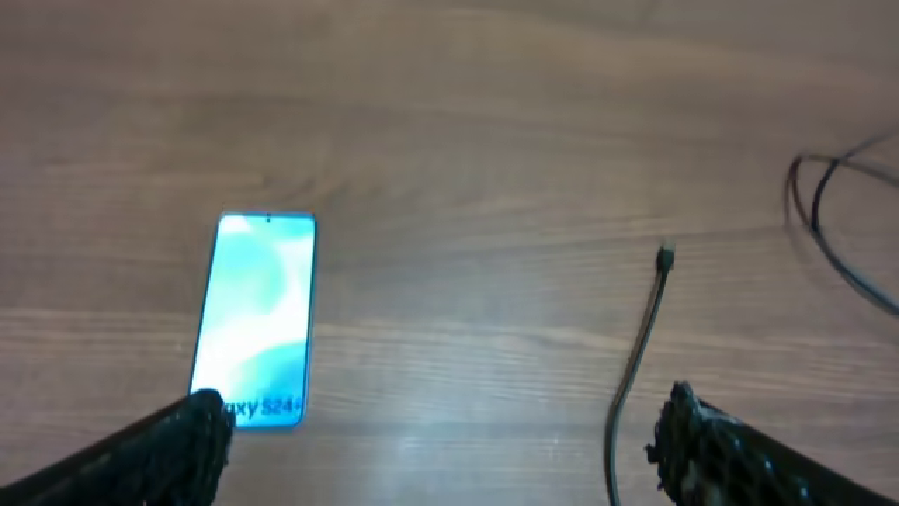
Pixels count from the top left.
The phone less wide than 200 mm?
A. Yes B. No
A. Yes

At what distance from the camera does the phone appear?
A. 316 mm B. 492 mm C. 768 mm
A. 316 mm

Give me a length estimate for the phone.
A. 161 mm B. 84 mm
A. 161 mm

